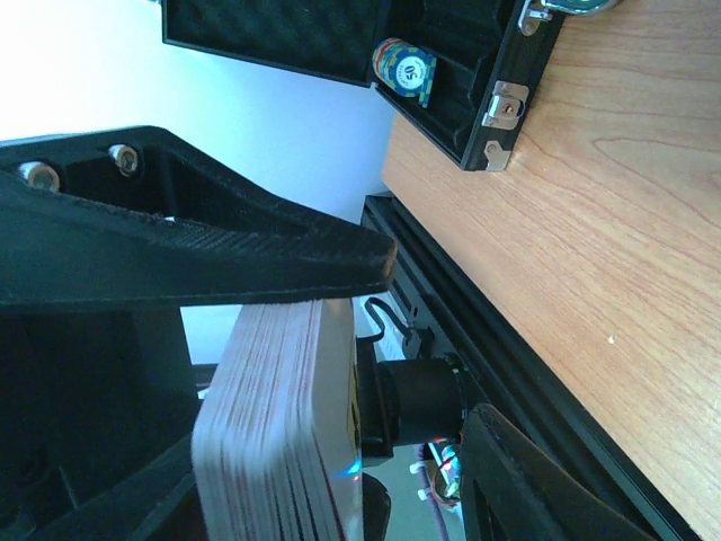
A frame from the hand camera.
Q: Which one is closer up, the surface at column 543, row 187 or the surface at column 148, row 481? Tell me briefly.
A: Going with the surface at column 148, row 481.
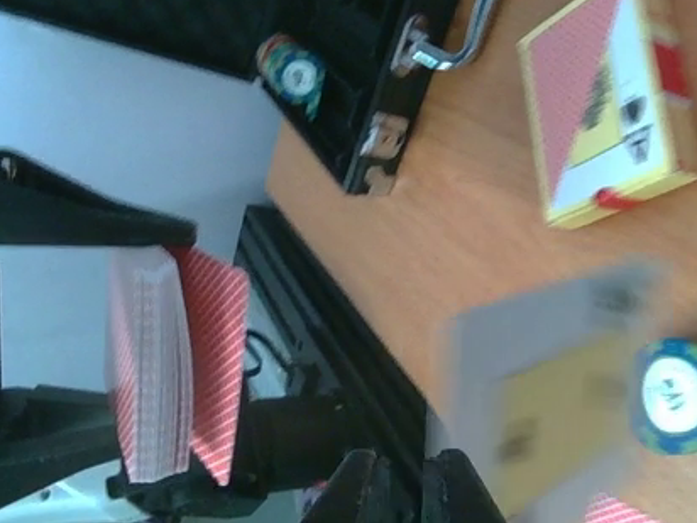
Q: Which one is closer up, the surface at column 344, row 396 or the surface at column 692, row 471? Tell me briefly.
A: Going with the surface at column 692, row 471.
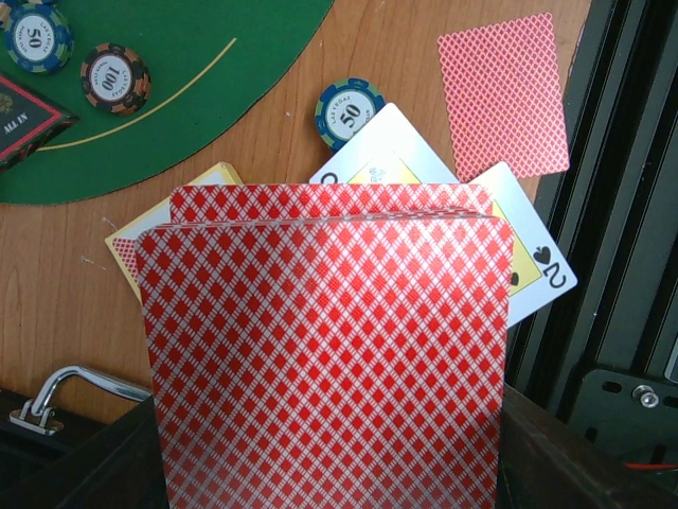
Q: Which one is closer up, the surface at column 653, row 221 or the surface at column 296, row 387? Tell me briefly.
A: Going with the surface at column 296, row 387.
